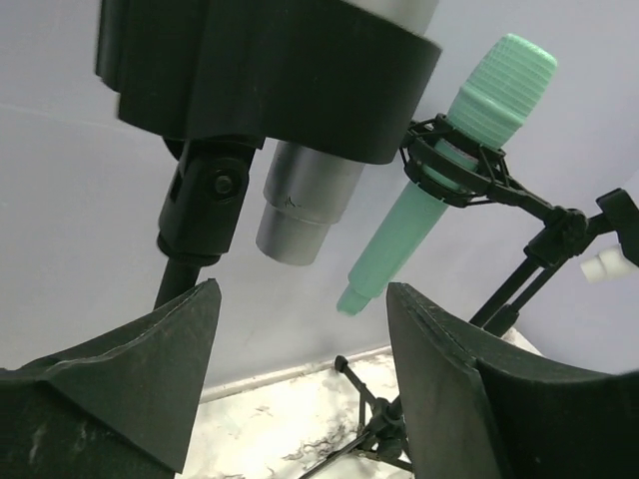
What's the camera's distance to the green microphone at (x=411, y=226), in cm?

27.8 cm

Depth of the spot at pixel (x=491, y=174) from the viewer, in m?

0.232 m

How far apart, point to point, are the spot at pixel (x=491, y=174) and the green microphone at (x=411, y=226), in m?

0.066 m

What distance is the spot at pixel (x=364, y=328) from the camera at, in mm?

483 mm

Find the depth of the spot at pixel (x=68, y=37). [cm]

14.8 cm

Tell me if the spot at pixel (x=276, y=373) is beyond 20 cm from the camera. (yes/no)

yes

